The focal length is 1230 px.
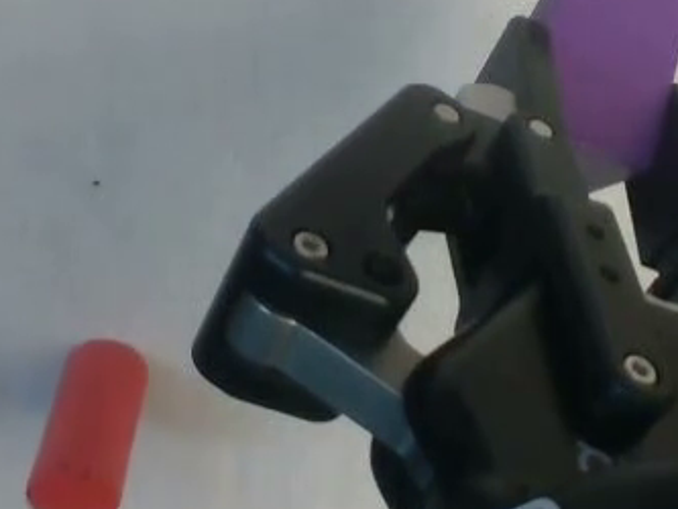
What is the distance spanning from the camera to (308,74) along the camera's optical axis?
1.205 ft

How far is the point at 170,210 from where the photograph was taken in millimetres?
397

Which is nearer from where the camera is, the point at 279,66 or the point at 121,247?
the point at 279,66

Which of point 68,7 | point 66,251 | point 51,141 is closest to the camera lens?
point 68,7

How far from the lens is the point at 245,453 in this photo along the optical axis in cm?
46.2

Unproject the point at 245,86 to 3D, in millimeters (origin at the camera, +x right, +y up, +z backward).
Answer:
(-27, 49, -370)

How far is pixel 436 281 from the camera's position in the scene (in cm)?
42.0

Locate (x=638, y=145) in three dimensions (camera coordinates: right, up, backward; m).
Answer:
(0.055, 0.020, -0.228)

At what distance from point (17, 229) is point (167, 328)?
60 millimetres

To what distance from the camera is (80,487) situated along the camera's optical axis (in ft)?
1.262

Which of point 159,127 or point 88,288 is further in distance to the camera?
point 88,288

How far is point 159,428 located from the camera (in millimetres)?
455

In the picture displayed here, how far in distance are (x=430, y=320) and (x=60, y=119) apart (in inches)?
5.54

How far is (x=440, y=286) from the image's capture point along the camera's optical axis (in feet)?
1.382

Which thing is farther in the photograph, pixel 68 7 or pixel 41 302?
pixel 41 302

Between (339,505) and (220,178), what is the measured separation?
0.511 ft

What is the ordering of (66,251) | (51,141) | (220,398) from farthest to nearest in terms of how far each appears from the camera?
(220,398) > (66,251) > (51,141)

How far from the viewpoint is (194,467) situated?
0.467 metres

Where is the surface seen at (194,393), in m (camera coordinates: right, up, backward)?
(-0.052, -0.050, -0.445)

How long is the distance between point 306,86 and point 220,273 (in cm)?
7.6

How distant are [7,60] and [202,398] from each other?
141mm

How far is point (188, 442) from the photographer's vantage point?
460mm
